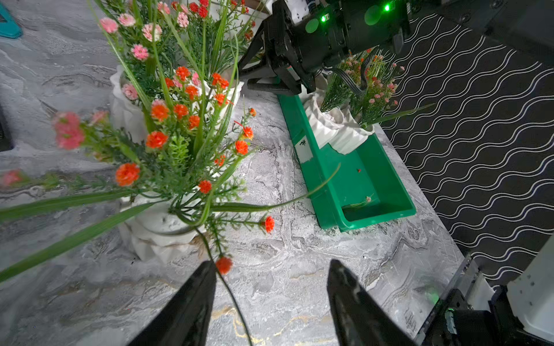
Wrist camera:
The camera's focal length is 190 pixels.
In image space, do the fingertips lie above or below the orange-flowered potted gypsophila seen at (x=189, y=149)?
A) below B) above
A)
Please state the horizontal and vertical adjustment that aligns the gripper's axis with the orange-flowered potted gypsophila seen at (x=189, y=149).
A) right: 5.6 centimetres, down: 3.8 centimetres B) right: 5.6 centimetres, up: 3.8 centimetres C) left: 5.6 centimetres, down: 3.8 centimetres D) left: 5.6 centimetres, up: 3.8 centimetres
D)
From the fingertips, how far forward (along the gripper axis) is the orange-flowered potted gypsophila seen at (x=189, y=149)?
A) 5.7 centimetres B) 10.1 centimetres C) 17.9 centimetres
A)
